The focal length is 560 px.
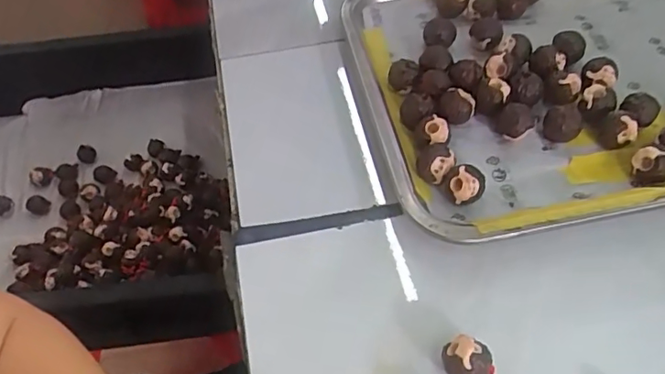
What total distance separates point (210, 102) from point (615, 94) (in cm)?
56.7

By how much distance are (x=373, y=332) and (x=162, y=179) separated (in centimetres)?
50.4

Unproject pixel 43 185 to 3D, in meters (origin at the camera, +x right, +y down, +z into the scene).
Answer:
(-0.389, -0.002, 0.760)

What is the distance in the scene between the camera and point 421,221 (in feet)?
1.13

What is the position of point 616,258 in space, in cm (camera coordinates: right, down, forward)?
(16.8, 4.2, 33.3)

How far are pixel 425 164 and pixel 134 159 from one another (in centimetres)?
52.3

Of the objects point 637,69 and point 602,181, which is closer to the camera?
point 602,181

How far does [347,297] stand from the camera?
34.6 centimetres

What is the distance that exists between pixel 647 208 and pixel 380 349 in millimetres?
186

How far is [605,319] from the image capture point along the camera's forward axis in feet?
1.04

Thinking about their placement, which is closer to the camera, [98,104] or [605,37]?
[605,37]

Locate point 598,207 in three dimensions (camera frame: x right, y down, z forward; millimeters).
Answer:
(164, 13, 348)

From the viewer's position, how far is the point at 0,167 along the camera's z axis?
2.555 feet

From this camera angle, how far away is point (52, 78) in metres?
0.82

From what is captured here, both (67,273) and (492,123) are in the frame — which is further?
(67,273)

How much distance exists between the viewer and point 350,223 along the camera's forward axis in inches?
14.53

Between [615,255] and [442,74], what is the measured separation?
0.559 feet

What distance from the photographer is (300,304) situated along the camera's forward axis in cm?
34.5

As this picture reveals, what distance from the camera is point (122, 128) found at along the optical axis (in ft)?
2.63

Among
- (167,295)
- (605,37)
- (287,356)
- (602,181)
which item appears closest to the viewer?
(287,356)

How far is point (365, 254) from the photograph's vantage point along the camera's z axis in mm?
358

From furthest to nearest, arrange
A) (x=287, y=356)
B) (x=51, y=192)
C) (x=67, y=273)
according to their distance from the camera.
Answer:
(x=51, y=192) > (x=67, y=273) > (x=287, y=356)
